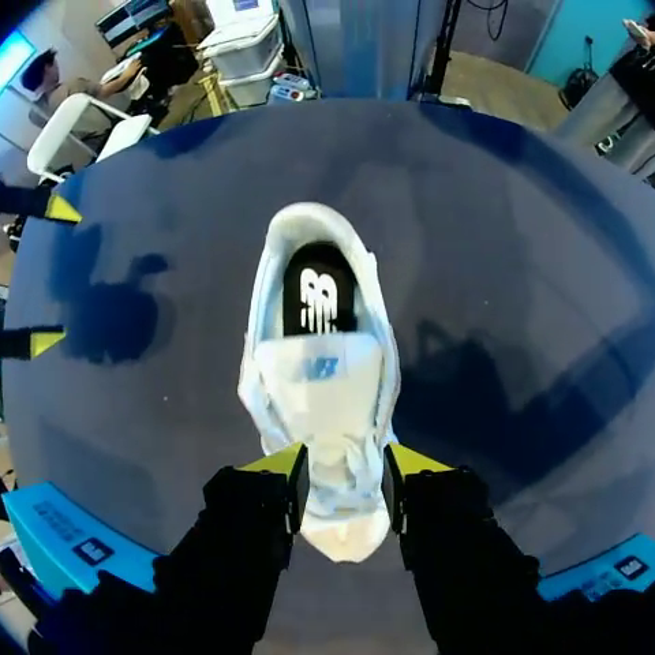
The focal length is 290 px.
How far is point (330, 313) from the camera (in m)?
0.222
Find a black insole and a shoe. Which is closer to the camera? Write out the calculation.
Black insole: pixel (317, 280), depth ~ 21.8 cm
Shoe: pixel (319, 374), depth ~ 17.0 cm
Comparison: 17.0 < 21.8
Closer to the camera: shoe
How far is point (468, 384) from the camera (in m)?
0.255
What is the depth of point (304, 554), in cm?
24.5
